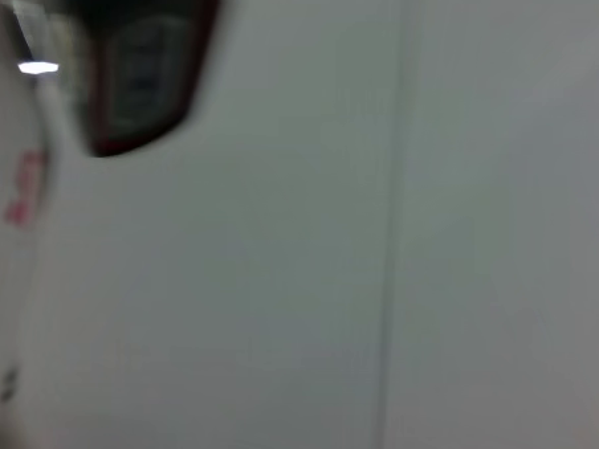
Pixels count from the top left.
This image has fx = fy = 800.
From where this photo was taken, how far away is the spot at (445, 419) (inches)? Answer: 34.6 in
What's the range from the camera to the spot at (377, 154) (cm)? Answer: 91.1 cm
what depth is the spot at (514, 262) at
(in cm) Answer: 91.9 cm
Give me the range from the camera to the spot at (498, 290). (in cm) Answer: 91.1 cm
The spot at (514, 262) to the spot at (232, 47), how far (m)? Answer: 0.405 m
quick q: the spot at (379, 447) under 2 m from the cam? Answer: yes
